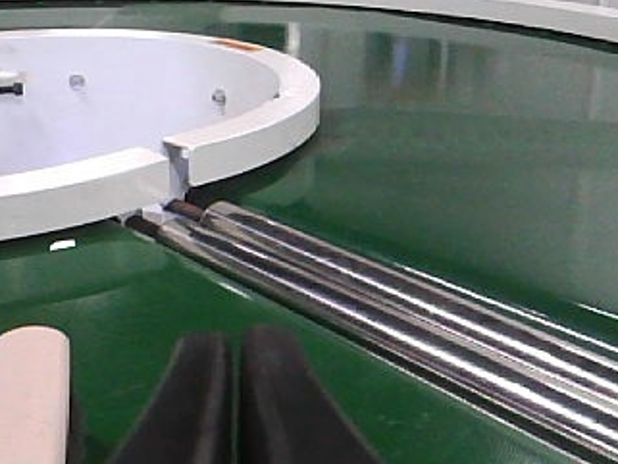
farthest of point (366, 347) and point (43, 205) ... point (43, 205)
sensor-to-point (245, 347) distance ... 11.8 cm
farther from viewpoint point (486, 139) vs point (106, 351) ... point (486, 139)
point (43, 205) to point (106, 351) straight line ... 16.0 cm
point (545, 389)/point (538, 62) farther from lens ... point (538, 62)
straight-line distance point (545, 389) to point (538, 62) ... 75.7 cm
